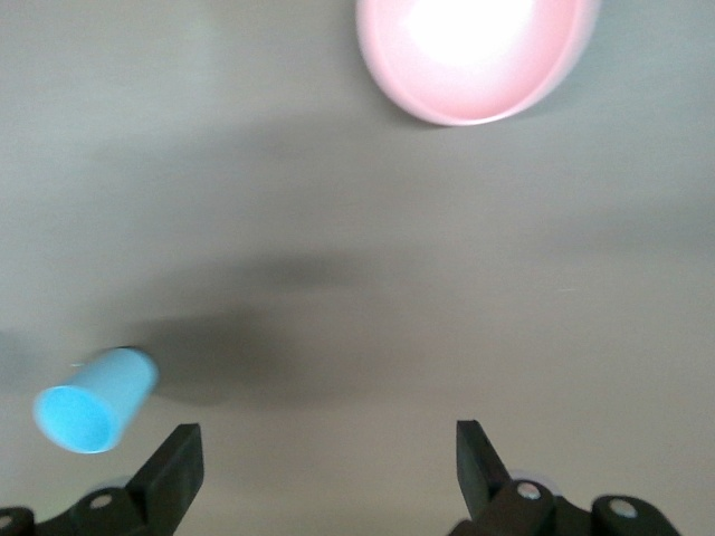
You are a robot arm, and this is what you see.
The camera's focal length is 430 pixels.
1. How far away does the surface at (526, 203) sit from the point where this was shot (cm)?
approximately 35.7 cm
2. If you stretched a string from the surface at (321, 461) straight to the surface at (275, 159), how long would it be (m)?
approximately 0.339 m
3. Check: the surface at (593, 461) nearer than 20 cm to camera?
nope
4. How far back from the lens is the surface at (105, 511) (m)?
approximately 0.099 m
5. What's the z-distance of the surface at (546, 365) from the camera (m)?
approximately 0.411 m
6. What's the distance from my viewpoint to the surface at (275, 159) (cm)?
approximately 36.9 cm
